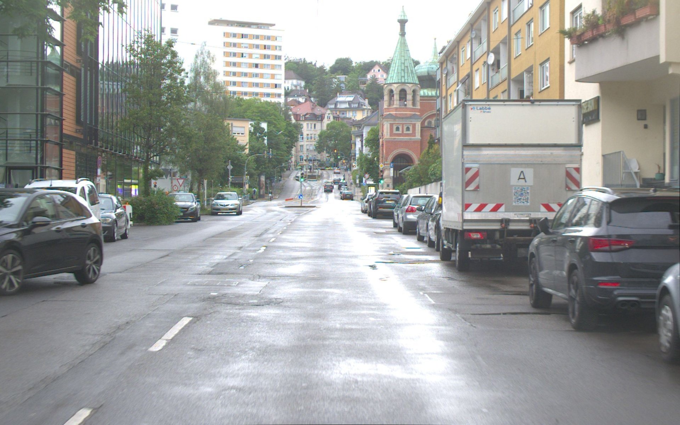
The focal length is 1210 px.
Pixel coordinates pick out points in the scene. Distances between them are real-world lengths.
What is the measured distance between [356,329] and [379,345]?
1121 millimetres

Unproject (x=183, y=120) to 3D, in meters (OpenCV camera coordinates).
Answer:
(-6.86, -3.90, 54.10)

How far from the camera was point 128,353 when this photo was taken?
11181 mm

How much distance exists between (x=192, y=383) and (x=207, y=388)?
25cm

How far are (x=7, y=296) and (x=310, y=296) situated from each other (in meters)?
4.08

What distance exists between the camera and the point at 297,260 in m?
25.0

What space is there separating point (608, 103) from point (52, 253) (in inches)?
800

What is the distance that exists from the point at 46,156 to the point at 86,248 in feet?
107

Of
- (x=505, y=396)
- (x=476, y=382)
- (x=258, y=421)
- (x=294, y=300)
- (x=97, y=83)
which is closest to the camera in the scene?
(x=258, y=421)

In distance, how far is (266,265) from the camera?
77.0ft

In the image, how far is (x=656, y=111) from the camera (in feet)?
109

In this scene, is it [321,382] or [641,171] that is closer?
[321,382]

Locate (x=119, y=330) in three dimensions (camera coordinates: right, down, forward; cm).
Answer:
(-230, 129, 1283)

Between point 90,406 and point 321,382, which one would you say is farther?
point 321,382

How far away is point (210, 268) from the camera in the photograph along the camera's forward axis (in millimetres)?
22302

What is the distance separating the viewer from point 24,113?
166 feet

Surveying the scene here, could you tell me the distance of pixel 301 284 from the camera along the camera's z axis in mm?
19074

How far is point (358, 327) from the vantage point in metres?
13.3

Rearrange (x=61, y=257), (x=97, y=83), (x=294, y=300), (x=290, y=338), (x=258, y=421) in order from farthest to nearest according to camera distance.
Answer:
(x=97, y=83), (x=61, y=257), (x=294, y=300), (x=290, y=338), (x=258, y=421)

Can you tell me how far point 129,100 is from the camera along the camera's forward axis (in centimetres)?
6361

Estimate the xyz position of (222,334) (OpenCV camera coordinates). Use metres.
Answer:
(-1.20, 1.31, 12.66)

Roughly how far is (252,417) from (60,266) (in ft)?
32.5

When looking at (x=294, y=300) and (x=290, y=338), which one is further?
(x=294, y=300)
